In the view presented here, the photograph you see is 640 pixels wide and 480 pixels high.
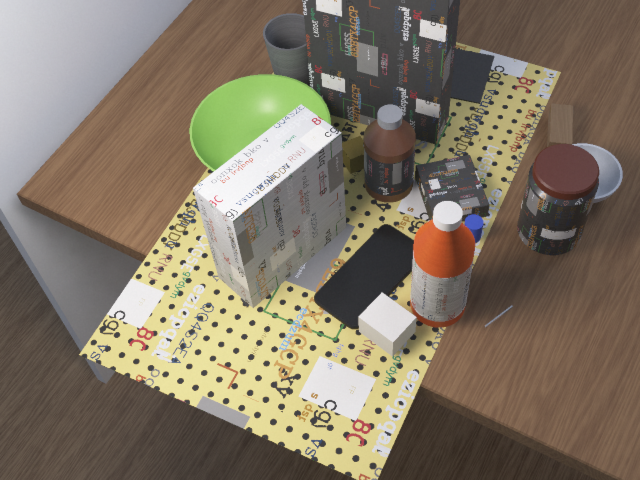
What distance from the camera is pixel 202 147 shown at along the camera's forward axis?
1.191m

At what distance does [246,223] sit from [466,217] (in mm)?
323

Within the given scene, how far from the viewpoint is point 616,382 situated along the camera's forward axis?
1007 millimetres

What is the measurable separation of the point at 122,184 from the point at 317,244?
295mm

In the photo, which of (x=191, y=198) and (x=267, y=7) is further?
(x=267, y=7)

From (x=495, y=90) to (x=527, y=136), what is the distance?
9.4 centimetres

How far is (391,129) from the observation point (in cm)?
107.0

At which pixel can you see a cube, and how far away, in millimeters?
[353, 154], 1173 millimeters

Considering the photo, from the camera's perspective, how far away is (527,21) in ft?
4.403

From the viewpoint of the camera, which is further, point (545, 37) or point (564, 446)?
point (545, 37)

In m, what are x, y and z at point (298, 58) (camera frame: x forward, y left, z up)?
(1.208, 0.029, 0.248)

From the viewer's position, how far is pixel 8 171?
4.079 feet

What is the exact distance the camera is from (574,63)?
1288 mm

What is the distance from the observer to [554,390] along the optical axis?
100.6cm

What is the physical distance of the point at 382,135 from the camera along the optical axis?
1079 millimetres

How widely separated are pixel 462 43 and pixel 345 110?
229 millimetres

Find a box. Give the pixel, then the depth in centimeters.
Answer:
(452, 186), 114.1 centimeters

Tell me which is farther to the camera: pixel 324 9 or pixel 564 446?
pixel 324 9

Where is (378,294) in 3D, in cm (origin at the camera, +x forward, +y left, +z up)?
(107.8, -7.1, -6.7)
